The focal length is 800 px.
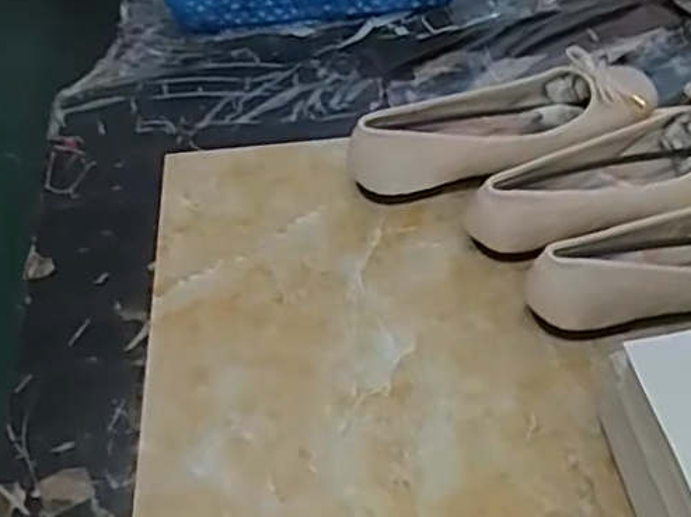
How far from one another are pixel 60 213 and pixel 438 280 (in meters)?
0.30

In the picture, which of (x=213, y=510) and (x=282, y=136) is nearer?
(x=213, y=510)

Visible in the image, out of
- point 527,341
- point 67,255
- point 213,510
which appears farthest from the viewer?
point 67,255

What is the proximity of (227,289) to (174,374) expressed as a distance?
0.07 m

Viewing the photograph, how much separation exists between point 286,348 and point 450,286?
0.12 m

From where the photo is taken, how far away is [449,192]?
0.59m

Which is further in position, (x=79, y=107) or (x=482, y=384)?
(x=79, y=107)

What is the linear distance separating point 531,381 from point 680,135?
9.07 inches

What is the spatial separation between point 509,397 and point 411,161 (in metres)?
0.18

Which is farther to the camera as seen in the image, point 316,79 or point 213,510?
point 316,79

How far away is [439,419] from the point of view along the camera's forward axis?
1.581ft

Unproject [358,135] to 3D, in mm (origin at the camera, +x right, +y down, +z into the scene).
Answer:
(9, -87, 559)

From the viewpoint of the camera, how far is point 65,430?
503 mm

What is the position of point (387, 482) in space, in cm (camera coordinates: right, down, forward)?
(2.4, 12.4, 46.0)

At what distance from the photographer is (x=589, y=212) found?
524mm

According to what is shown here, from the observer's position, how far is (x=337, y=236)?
22.71 inches

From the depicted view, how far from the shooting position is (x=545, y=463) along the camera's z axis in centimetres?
45.9

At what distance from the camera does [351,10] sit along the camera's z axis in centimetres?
77.6

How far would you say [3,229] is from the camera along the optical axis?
2.16m

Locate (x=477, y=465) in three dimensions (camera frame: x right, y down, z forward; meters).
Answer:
(0.074, 0.116, 0.462)

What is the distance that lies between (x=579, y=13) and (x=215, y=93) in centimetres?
36.2

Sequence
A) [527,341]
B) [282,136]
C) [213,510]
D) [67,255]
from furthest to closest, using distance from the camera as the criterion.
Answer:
[282,136] → [67,255] → [527,341] → [213,510]

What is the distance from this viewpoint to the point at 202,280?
1.831ft
